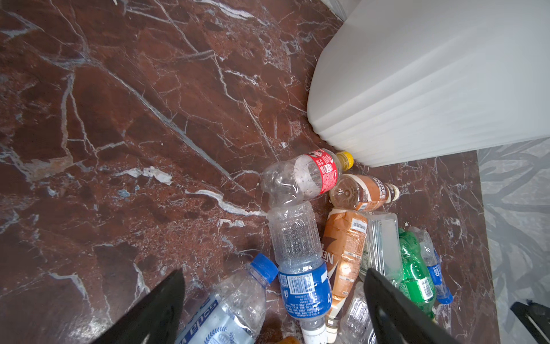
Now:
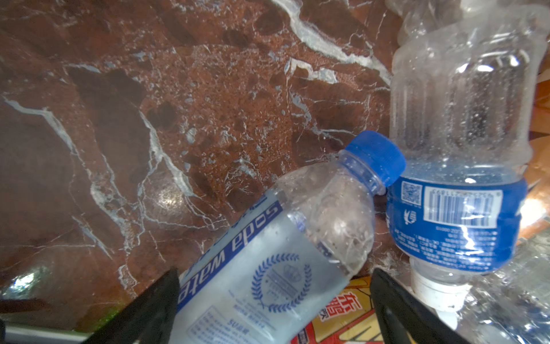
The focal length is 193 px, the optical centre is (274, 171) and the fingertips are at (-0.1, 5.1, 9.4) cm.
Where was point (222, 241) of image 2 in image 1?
[184, 333]
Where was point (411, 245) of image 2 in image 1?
[290, 310]
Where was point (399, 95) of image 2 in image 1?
[271, 231]
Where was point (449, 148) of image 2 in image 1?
[290, 257]
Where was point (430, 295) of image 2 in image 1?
[309, 340]
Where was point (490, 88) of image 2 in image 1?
[297, 232]
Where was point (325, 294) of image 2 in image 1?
out of view
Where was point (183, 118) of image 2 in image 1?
[159, 262]
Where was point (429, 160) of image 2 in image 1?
[285, 263]
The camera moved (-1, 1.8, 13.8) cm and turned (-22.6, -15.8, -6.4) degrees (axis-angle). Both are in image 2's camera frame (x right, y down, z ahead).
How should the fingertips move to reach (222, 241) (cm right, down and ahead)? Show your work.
Match in image 1: (184, 333)
Lens distortion: small
With the camera's turn undone = (184, 333) rotated by (22.6, 15.8, 6.4) degrees = (244, 219)
Disparity in x = 244 - 222 = 22 px
Pixels from centre = 244 - 274 = -30 px
Depth = (focal length * move right - pixels from centre * move ahead) / disparity = (193 * (-1) - (-30) * 13.8) / 22 = (-193 - (-414)) / 22 = 221 / 22 = 10.0 cm
Right of the camera: about -2.7 cm
Down from the camera: about 3.4 cm
From the fingertips = (right, down, depth) - fingertips = (-2.7, 3.4, 10.0) - (-0.1, 5.1, 9.4) = (-2.6, -1.7, 0.6) cm
Between the fingers? maybe
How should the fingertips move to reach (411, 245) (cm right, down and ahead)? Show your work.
Match in image 1: (290, 310)
Lens distortion: small
With the camera's turn undone = (290, 310) rotated by (22.6, 15.8, 6.4) degrees = (329, 223)
Disparity in x = 329 - 411 = -82 px
Pixels from centre = 329 - 274 = 55 px
Depth = (focal length * move right - pixels from centre * move ahead) / disparity = (193 * (-1) - 55 * 13.8) / (-82) = (-193 - 759) / (-82) = -952 / (-82) = 11.6 cm
Right of the camera: about 8.3 cm
Down from the camera: about 4.2 cm
From the fingertips = (right, down, depth) - fingertips = (8.3, 4.2, 11.6) - (-0.1, 5.1, 9.4) = (8.4, -0.9, 2.2) cm
Between the fingers? no
